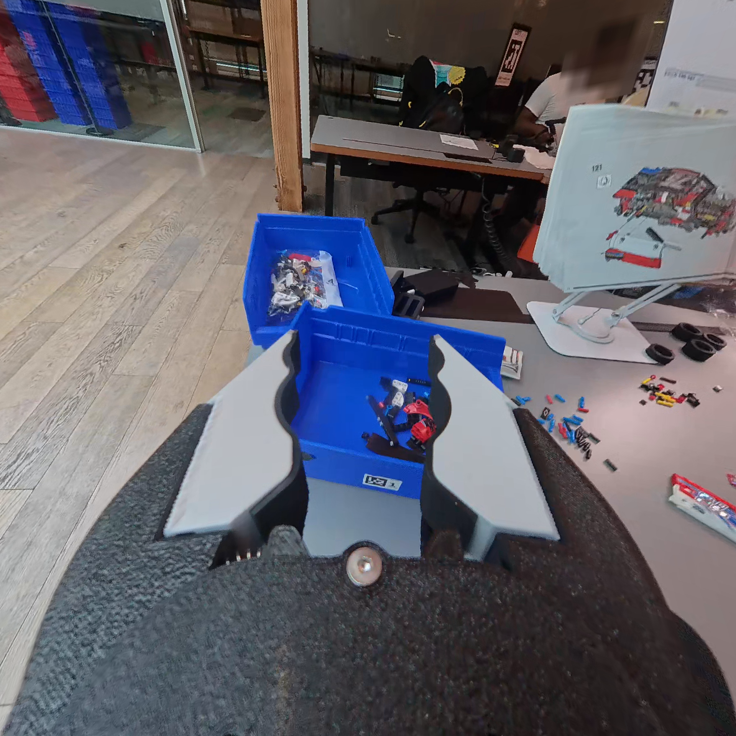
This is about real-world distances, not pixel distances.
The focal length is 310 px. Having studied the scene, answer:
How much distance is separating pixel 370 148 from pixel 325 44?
86.65 inches

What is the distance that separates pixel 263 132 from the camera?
13.700 ft

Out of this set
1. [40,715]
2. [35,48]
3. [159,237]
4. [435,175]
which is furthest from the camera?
[35,48]

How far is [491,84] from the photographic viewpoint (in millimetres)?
2122

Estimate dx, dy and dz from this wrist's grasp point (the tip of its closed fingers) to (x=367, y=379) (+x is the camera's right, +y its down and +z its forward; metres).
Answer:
(-0.001, 0.032, 0.321)

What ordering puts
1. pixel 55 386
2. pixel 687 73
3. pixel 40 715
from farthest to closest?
pixel 55 386 > pixel 687 73 > pixel 40 715

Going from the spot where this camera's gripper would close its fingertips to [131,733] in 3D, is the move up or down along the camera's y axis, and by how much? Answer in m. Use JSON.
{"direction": "down", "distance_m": 0.057}

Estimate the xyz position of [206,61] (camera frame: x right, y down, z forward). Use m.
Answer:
(-1.552, -2.936, 2.959)

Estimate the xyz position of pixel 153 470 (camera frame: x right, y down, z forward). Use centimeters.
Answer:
(-5.0, 2.4, 7.2)

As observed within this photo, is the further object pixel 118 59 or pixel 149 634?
pixel 118 59

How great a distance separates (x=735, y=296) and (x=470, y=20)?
3.421 metres

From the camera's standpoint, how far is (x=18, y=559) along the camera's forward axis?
80.1 cm

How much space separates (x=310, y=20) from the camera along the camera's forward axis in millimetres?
2640

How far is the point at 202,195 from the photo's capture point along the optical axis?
251.9 cm

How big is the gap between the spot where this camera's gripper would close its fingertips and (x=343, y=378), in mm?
322

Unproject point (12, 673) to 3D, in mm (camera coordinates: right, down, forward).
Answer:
(-770, 662, 669)

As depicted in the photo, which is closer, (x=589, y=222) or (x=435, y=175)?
(x=589, y=222)

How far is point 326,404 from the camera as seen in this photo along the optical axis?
434mm

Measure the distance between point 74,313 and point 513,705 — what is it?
6.501ft

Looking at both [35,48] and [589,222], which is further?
[35,48]

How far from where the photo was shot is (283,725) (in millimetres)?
37

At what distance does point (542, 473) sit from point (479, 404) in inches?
1.03

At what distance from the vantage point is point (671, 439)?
462 mm

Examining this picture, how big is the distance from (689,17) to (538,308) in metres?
0.415

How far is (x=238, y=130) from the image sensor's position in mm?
4078

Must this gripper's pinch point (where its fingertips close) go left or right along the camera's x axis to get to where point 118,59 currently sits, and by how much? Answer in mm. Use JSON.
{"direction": "left", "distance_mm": 2256}

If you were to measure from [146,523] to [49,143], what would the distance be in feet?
15.274
